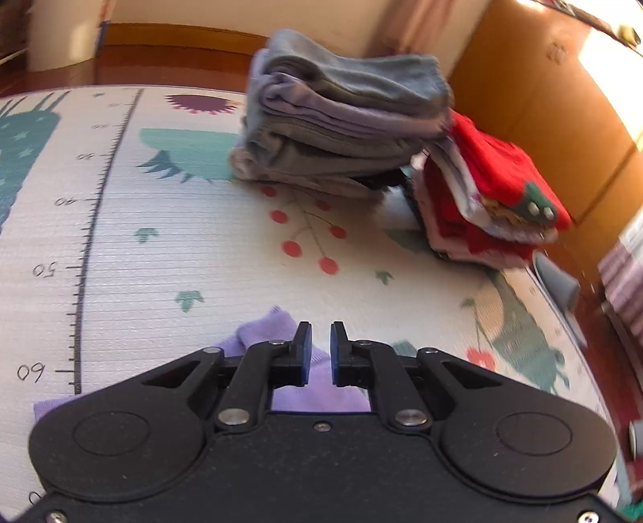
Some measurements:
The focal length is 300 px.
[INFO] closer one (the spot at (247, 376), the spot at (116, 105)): spot at (247, 376)
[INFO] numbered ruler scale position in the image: (86, 241)
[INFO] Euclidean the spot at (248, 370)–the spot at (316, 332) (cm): 18.8
